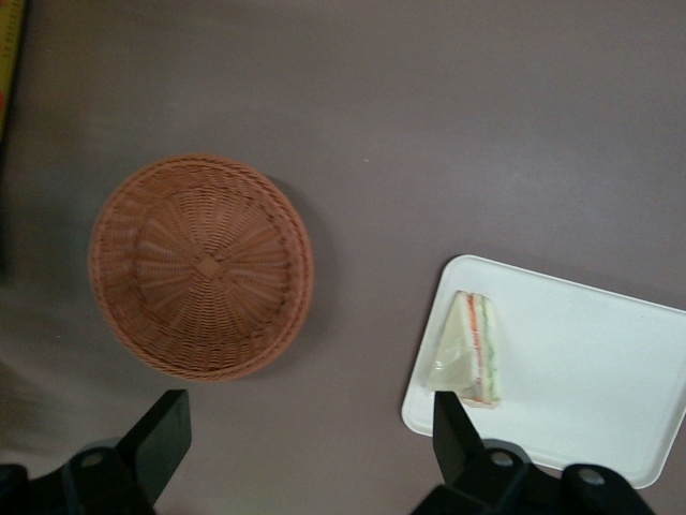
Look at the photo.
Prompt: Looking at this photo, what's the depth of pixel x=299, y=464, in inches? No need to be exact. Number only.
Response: 24

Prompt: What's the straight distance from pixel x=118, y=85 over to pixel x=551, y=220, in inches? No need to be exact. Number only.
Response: 24

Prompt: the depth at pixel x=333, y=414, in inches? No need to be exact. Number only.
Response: 24

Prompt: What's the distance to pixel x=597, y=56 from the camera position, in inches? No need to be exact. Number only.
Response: 21

